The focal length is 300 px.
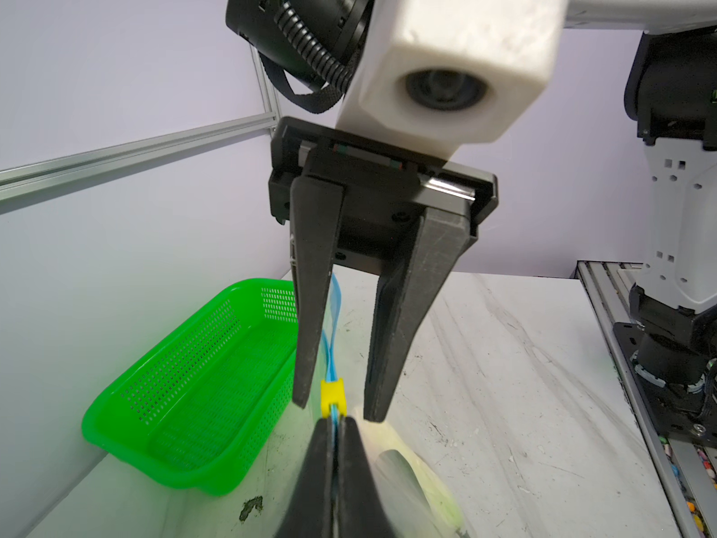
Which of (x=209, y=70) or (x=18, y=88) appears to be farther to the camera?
(x=209, y=70)

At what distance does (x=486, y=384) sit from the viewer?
488mm

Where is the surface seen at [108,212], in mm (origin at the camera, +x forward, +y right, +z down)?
(456, -402, -84)

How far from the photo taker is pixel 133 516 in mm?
376

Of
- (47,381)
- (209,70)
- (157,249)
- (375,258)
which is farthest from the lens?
(209,70)

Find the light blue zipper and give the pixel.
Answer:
[330,355]

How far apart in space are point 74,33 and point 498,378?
2.586ft

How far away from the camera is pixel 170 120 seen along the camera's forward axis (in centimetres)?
53.9

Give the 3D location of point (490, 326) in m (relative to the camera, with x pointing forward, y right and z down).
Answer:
(0.595, 0.246, 0.101)

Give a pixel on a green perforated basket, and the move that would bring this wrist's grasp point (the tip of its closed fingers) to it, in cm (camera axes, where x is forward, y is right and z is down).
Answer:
(193, 395), offset (43.2, -29.0, 16.3)

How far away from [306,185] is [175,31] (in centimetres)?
65.8

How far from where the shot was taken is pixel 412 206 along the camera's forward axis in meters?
0.127

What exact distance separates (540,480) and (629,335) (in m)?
0.302

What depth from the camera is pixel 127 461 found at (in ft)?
1.099

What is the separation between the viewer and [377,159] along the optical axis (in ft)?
0.426

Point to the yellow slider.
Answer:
(332, 395)

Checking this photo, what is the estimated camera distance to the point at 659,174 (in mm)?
325

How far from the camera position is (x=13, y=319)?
362mm

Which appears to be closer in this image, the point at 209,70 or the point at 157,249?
the point at 157,249

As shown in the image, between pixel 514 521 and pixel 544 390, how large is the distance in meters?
0.186
